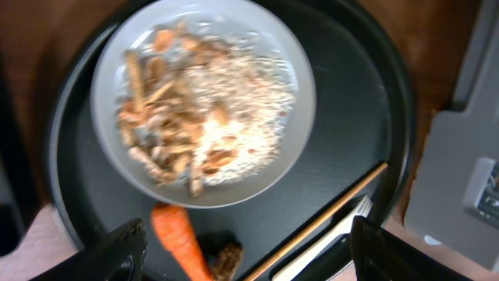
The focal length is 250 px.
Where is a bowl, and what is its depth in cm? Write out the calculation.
Location: (238, 18)
Edge pixels: (90, 104), (315, 104)
Apparent span = 315 − 90 = 225 px
Physical span ≈ 18.7 cm
Depth = focal length × physical span ÷ apparent span = 250 × 18.7 ÷ 225 = 20.8 cm
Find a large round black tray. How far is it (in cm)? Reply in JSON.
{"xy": [362, 133], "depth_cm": 28.1}
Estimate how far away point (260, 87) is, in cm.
22.9
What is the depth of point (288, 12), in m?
0.225
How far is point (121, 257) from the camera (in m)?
0.078
